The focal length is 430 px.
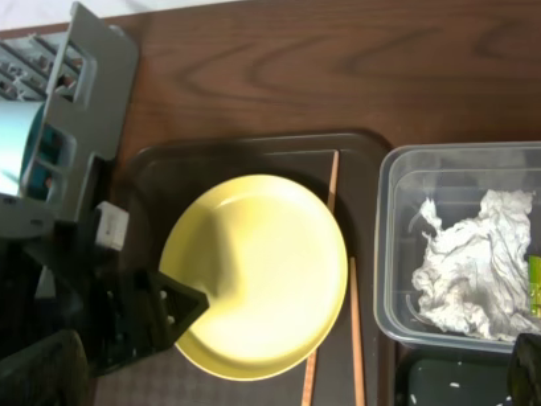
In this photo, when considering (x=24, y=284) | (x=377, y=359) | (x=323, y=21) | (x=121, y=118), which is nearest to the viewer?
(x=24, y=284)

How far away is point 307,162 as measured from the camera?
0.426m

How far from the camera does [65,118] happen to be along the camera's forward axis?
1.458 feet

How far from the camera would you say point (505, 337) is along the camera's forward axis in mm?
300

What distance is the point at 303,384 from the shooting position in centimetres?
36.0

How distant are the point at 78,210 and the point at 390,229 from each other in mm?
333

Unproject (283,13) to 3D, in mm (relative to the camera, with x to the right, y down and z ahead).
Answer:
(16, -218, 497)

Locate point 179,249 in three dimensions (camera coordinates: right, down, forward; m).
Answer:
(-0.091, 0.047, 0.434)

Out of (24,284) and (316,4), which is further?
(316,4)

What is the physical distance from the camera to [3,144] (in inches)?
15.68

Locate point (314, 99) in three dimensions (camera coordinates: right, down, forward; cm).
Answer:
(4.6, -10.8, 45.0)

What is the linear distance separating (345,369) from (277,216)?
6.01 inches

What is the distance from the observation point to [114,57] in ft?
1.675

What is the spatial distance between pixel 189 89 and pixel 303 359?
32.7 centimetres

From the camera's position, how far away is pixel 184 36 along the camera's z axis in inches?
21.10

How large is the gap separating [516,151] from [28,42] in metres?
0.504

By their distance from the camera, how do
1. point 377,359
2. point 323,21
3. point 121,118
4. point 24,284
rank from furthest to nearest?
point 121,118
point 323,21
point 377,359
point 24,284

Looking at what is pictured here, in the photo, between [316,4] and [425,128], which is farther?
[316,4]

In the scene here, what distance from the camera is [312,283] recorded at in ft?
1.261

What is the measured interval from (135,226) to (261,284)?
159mm

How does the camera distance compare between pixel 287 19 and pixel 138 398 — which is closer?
pixel 138 398

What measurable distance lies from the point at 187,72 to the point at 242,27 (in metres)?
0.084

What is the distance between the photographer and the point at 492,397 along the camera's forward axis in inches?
12.34
